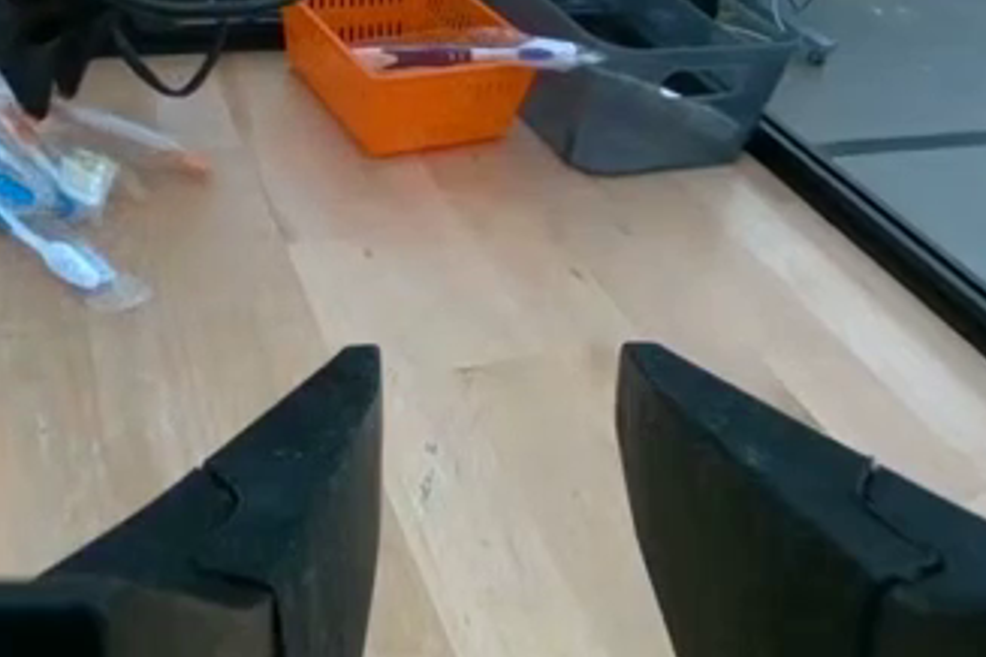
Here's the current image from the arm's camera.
Q1. Please find the distance between the orange bin at pixel (429, 106) and the gripper's fingertips.
A1. 42.4 cm.

